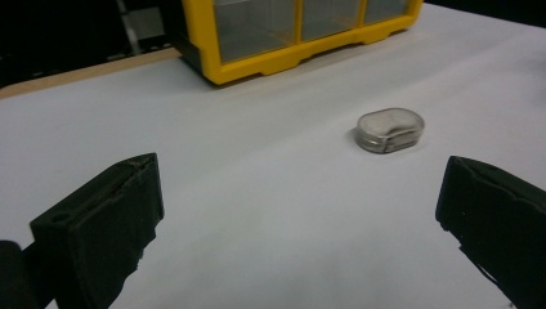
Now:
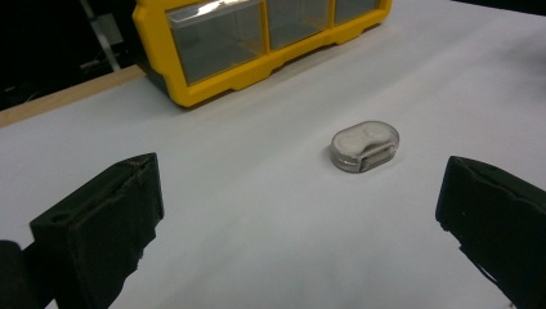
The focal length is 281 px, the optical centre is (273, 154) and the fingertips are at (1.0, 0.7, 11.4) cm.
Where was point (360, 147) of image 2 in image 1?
[386, 129]
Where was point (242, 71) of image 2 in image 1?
[273, 57]
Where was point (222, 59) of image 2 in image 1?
[253, 45]
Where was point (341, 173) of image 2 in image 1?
[365, 153]
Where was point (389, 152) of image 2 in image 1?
[414, 137]
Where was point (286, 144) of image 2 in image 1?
[311, 125]
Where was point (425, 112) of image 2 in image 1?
[449, 107]
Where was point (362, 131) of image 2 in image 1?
[388, 116]
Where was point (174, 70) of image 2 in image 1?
[211, 45]
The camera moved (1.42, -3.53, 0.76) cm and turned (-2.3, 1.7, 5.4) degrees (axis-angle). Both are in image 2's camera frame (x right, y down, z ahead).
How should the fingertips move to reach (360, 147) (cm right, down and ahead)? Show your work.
Same point in image 1: (386, 129)
Lens distortion: small
Corrected for the turn = (386, 129) rotated by (2.3, -1.7, -5.4) degrees = (374, 108)
Disparity in y = 108 - 147 = -39 px
Pixels from centre = 108 - 154 = -46 px
Depth = (focal length * move down - pixels from centre * move ahead) / disparity = (281 * (-3.53) - (-46) * 0.76) / (-39) = (-991.93 - (-34.96)) / (-39) = -956.97 / (-39) = 24.5 cm
Right of the camera = (x - centre x) * depth / focal length = (360 - 273) * 24.5 / 281 = 7.6 cm
Down from the camera = (y - centre y) * depth / focal length = (147 - 154) * 24.5 / 281 = -0.6 cm
From the fingertips = (right, down, depth) - fingertips = (7.6, -0.6, 24.5) - (1.0, 0.7, 11.4) = (6.6, -1.3, 13.1) cm
Between the fingers? no
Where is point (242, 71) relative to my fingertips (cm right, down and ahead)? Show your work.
Same point in image 1: (273, 57)
Lens distortion: small
Corrected for the turn = (273, 57) rotated by (2.3, -1.7, -5.4) degrees = (255, 45)
Disparity in y = 45 - 71 = -26 px
Pixels from centre = 45 - 154 = -109 px
Depth = (focal length * move down - pixels from centre * move ahead) / disparity = (281 * (-3.53) - (-109) * 0.76) / (-26) = (-991.93 - (-82.84)) / (-26) = -909.09 / (-26) = 35.0 cm
Right of the camera = (x - centre x) * depth / focal length = (242 - 273) * 35.0 / 281 = -3.9 cm
Down from the camera = (y - centre y) * depth / focal length = (71 - 154) * 35.0 / 281 = -10.3 cm
From the fingertips = (right, down, depth) - fingertips = (-3.9, -10.3, 35.0) - (1.0, 0.7, 11.4) = (-4.9, -11.0, 23.6) cm
Between the fingers? no
